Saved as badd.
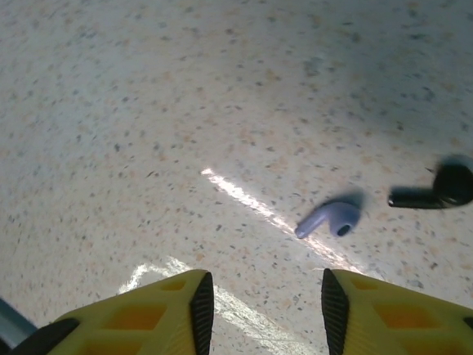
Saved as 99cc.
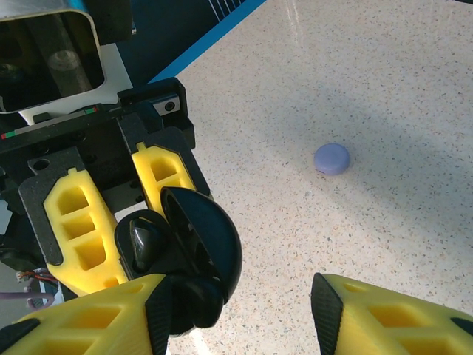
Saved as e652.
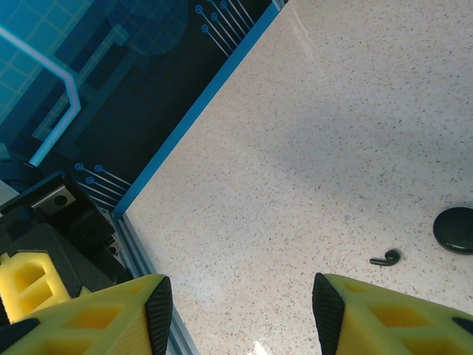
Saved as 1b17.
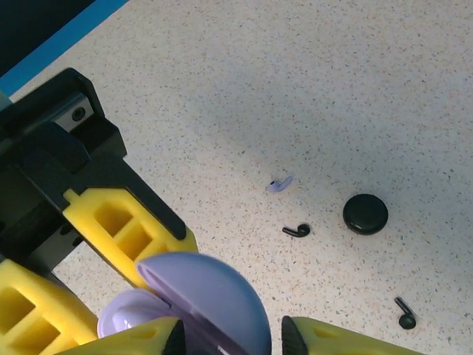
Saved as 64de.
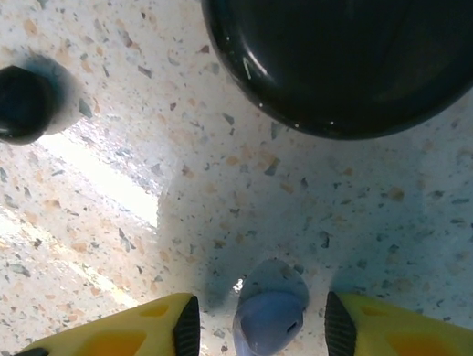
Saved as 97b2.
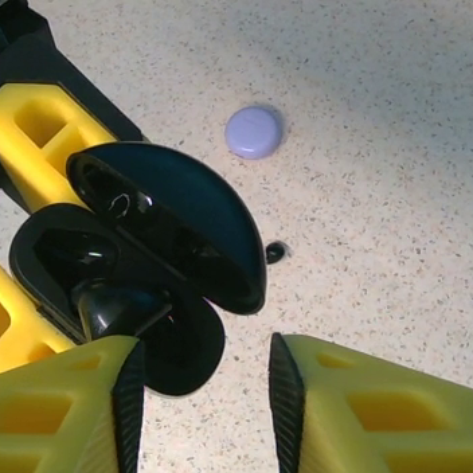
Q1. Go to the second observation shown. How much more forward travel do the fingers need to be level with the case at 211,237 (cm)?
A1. 1.2 centimetres

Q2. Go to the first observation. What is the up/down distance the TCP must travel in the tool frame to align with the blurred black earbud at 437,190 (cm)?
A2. 1.0 centimetres up

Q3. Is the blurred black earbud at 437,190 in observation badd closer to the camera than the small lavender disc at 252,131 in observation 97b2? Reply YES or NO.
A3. YES

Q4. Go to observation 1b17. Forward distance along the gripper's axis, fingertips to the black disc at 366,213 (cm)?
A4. 27.0 centimetres

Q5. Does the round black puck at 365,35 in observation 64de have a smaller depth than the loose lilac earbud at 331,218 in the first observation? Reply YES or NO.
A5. YES

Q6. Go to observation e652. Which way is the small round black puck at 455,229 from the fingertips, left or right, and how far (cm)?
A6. 21.7 centimetres right

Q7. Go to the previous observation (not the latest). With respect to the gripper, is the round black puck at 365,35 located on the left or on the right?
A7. right

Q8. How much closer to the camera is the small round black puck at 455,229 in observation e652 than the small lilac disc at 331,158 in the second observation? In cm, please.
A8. 11.8 centimetres

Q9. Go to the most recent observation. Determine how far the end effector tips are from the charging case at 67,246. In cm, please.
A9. 3.6 centimetres

